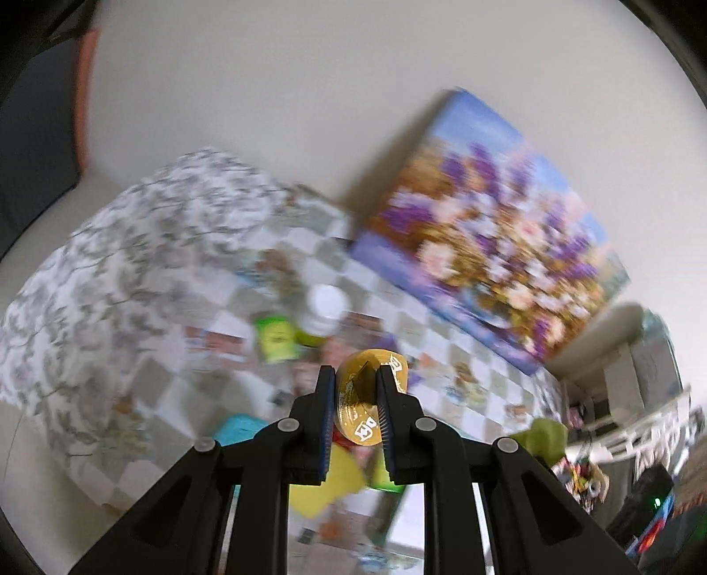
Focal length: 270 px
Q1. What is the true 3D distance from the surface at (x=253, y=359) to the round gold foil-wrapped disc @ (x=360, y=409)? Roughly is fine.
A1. ~11 inches

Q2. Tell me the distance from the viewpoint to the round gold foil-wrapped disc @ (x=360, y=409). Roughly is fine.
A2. ~5 inches

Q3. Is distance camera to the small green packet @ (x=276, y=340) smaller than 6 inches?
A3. no

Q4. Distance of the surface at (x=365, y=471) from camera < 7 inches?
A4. no

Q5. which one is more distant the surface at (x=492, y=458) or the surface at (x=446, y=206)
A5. the surface at (x=446, y=206)

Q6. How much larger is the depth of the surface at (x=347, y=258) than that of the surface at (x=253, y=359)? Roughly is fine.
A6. ~7 inches

